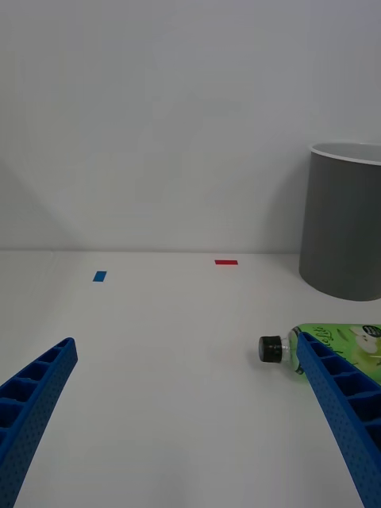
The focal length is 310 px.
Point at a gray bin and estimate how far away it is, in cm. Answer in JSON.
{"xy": [341, 230], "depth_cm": 47.4}
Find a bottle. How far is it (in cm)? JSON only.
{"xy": [361, 346], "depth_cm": 34.7}
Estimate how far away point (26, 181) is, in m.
0.586
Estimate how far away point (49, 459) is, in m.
0.281
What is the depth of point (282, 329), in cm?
45.3
